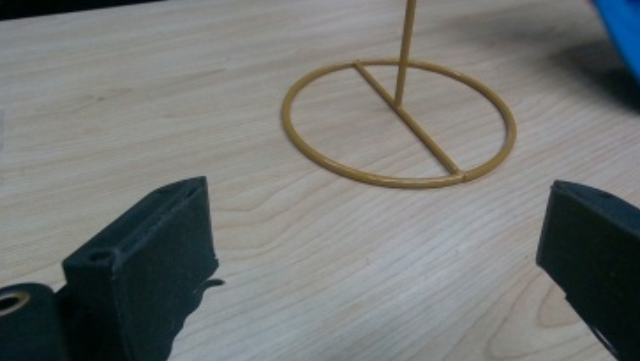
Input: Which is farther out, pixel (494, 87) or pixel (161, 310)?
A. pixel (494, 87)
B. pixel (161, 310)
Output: A
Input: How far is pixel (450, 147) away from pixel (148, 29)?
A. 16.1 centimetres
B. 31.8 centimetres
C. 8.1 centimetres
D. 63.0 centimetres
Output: B
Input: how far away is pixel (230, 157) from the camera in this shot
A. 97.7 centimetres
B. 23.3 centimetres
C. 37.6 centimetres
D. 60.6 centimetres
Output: B
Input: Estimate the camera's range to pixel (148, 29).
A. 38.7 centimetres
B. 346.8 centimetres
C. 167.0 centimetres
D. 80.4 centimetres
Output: A
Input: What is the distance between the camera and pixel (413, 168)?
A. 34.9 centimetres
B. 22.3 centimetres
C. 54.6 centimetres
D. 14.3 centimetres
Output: B
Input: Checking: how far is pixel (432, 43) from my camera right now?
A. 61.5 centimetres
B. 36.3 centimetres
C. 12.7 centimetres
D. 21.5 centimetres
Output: B
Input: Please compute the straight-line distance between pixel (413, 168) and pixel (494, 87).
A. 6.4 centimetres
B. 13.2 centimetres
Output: B
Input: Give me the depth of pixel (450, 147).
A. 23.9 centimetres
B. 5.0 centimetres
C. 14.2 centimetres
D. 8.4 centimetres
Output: A
